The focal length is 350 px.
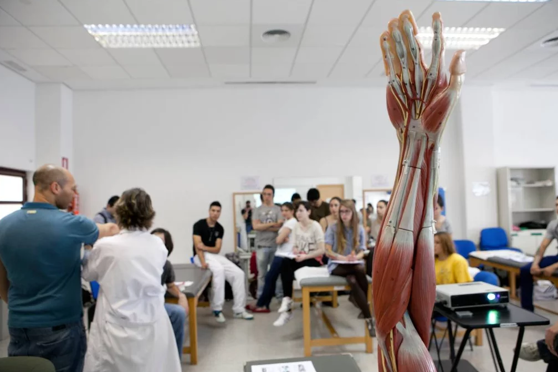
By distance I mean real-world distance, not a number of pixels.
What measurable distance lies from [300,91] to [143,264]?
4.62 meters

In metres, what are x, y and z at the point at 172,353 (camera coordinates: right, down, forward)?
(-0.58, 0.91, 1.91)

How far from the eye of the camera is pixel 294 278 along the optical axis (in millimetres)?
4187

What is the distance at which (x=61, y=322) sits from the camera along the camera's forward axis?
1.69 meters

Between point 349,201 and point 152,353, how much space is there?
235cm

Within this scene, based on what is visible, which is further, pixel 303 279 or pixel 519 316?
pixel 303 279

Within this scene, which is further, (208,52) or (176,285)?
(208,52)

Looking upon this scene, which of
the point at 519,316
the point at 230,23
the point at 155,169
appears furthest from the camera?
the point at 155,169

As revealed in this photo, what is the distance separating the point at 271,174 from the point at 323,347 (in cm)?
300

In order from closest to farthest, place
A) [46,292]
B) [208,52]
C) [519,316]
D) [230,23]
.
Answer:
[46,292], [519,316], [230,23], [208,52]

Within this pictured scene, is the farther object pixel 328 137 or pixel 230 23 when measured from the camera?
pixel 328 137

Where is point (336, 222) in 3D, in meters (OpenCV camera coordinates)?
(0.59, 0.37, 3.59)

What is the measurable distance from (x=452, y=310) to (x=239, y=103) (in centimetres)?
450

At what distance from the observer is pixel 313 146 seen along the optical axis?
229 inches

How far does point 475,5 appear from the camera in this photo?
132 inches

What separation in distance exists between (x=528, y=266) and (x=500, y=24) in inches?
105

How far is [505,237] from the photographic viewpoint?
563 centimetres

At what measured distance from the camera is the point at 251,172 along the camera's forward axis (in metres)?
5.74

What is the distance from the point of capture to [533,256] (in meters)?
4.47

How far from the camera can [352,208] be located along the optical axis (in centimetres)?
350

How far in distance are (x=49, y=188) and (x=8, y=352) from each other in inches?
32.8

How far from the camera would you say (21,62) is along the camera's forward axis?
4.39 m

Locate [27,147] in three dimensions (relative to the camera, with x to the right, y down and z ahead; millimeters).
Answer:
(-3530, -546, 4933)
